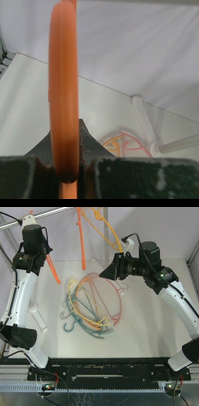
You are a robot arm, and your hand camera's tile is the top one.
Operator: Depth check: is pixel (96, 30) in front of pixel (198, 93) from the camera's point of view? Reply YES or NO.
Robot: YES.
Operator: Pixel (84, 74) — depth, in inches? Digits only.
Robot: 24.8
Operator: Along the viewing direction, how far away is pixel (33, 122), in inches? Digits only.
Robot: 21.2
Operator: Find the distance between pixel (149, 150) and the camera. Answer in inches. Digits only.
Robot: 23.2
